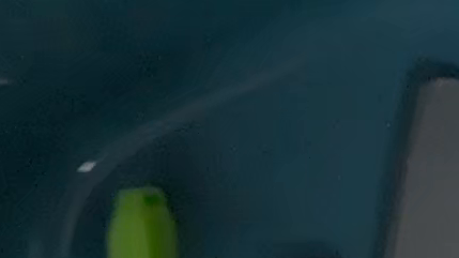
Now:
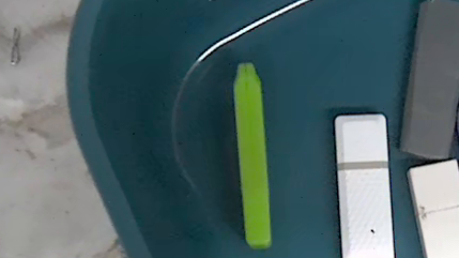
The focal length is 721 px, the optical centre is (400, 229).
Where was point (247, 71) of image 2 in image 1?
[133, 201]
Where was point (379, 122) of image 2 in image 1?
out of view
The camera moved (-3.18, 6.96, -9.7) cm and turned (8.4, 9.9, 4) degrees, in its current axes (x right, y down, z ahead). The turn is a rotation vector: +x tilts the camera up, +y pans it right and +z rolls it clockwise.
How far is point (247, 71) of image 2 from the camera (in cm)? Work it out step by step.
Same point in image 1: (133, 201)
Lens distortion: small, but non-square pixels can throw off triangulation
Estimated depth: about 24.0 cm
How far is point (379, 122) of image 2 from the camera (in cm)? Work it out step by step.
Same point in image 1: out of view, so can't triangulate
Estimated depth: about 25.2 cm
